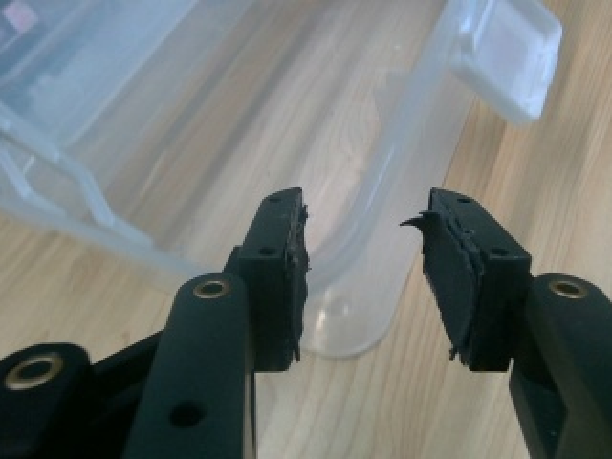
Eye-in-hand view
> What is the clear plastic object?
It is a clear plastic storage container.
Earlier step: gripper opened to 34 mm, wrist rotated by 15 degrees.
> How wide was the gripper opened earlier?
The gripper was opened to 34 mm.
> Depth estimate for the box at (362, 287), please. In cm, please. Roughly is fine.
22 centimetres
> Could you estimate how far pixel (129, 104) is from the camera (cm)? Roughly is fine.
39 centimetres
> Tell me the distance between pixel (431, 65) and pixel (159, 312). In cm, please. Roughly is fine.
25 centimetres
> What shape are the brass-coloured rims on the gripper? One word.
Round
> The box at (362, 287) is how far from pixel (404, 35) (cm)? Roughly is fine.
22 centimetres
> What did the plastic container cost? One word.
Unknown
